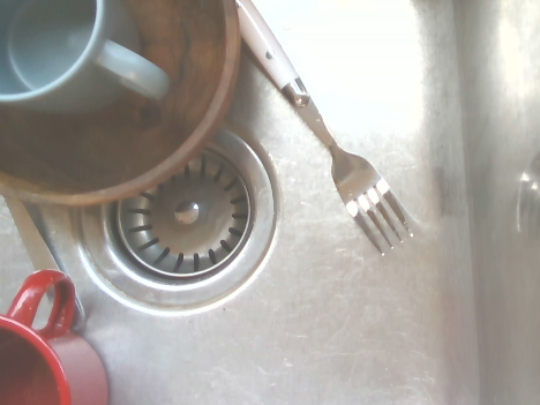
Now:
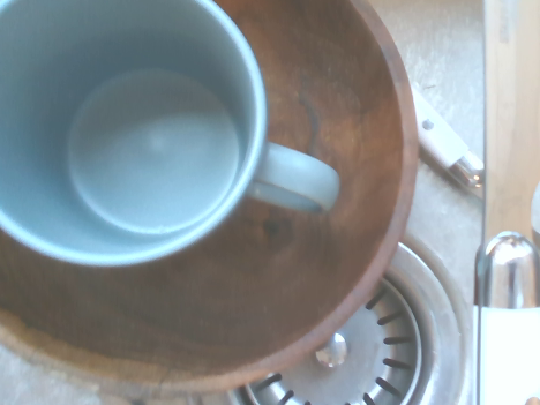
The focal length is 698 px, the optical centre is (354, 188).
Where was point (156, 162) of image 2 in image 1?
[67, 51]
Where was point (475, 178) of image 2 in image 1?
[300, 100]
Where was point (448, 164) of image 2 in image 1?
[281, 86]
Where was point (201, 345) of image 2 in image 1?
[76, 182]
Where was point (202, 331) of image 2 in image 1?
[81, 174]
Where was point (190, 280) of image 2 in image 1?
[84, 140]
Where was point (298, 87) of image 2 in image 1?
[181, 13]
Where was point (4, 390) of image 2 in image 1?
out of view
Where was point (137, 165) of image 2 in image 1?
[54, 52]
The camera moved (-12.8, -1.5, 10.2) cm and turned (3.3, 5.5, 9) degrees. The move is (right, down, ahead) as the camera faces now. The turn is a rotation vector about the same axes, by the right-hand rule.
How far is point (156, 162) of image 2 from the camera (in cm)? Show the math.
Match in image 1: (67, 51)
Lens distortion: small
Corrected for the turn = (67, 51) rotated by (-3.3, -5.5, -9) degrees = (-28, 140)
Shift in x = -28 - 156 = -184 px
Pixels from centre = -28 - 354 = -382 px
Depth = (focal length × move right - pixels from centre × move ahead) / shift = (698 × (-12.8) - (-382) × 10.2) / (-184) = (-8934.4 - (-3896.4)) / (-184) = -5038 / (-184) = 27.4 cm
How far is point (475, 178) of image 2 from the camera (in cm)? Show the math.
Match in image 1: (300, 100)
Lens distortion: small
Corrected for the turn = (300, 100) rotated by (-3.3, -5.5, -9) degrees = (222, 154)
Shift in x = 222 - 475 = -253 px
Pixels from centre = 222 - 354 = -132 px
Depth = (focal length × move right - pixels from centre × move ahead) / shift = (698 × (-12.8) - (-132) × 10.2) / (-253) = (-8934.4 - (-1346.4)) / (-253) = -7588 / (-253) = 30.0 cm
